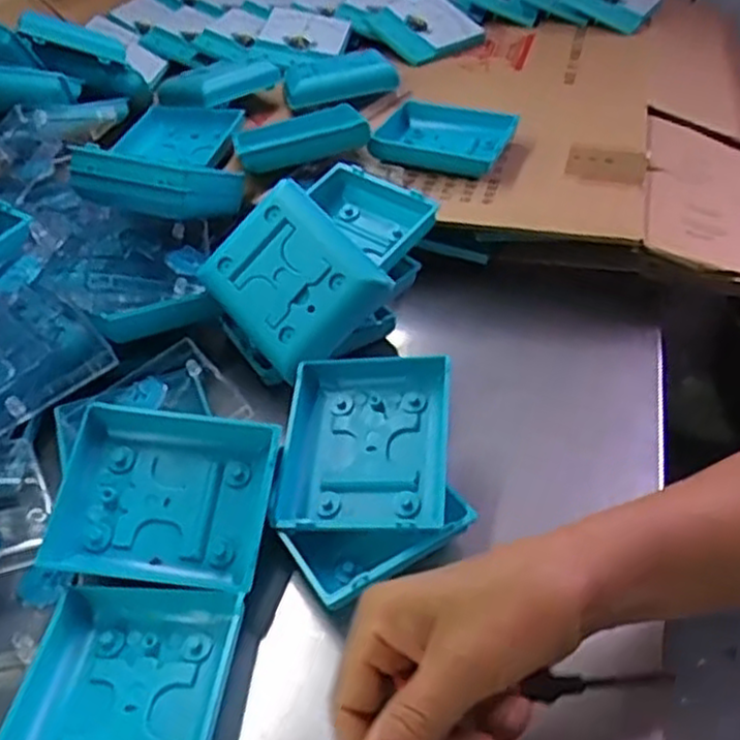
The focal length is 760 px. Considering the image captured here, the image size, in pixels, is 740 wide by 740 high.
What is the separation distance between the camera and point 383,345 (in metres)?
0.578

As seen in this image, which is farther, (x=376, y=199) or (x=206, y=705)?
(x=376, y=199)

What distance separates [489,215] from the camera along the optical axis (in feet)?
1.914

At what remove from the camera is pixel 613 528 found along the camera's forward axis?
312 millimetres

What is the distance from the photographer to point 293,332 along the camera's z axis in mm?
479

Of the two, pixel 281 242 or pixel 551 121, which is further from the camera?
pixel 551 121

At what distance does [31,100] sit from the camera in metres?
0.641

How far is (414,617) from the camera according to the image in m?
0.292

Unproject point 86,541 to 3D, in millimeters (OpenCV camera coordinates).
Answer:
(-155, 93, 415)

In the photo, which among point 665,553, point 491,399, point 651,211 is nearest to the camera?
point 665,553

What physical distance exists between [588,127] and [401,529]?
2.477 ft

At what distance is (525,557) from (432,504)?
0.421 ft

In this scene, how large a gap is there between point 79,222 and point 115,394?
0.175 m

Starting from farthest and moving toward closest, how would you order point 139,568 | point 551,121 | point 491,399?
point 551,121, point 491,399, point 139,568

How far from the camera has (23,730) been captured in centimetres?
35.0

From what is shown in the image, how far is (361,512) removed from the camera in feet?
1.396

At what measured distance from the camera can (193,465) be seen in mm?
437

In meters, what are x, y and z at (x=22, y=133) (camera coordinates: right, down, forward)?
(-0.287, -0.195, 0.628)

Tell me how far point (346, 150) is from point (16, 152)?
275 millimetres

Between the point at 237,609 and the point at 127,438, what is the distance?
12.4 centimetres

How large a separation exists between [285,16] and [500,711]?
2.713 feet

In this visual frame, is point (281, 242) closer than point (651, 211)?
Yes

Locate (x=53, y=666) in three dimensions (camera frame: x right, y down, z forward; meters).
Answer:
(-0.156, 0.146, 0.375)
